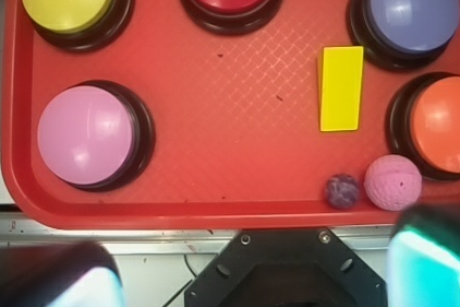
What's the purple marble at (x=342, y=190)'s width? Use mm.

Best guess: 25 mm.

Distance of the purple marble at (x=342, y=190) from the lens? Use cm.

It's roughly 26.1 cm from the lens.

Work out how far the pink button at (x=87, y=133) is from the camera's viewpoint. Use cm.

Roughly 24.5 cm from the viewpoint.

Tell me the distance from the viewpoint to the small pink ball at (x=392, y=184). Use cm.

I'd say 24.8 cm.

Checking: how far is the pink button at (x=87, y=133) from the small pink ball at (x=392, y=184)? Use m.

The distance is about 0.214 m.

